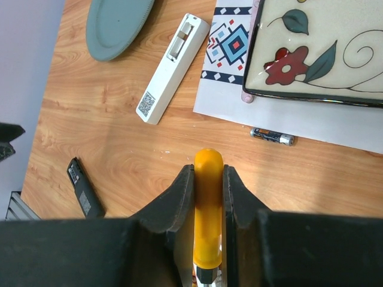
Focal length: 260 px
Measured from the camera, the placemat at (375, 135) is 18.2 centimeters away.
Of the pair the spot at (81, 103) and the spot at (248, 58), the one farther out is the spot at (81, 103).
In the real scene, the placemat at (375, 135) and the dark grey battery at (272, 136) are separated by 8.1 centimeters, point to point.
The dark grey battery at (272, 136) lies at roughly 23.5 centimeters from the camera.
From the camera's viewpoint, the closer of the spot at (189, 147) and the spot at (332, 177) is the spot at (332, 177).
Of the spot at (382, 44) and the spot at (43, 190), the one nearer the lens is the spot at (382, 44).
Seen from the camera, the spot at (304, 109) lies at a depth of 22.0 centimeters.
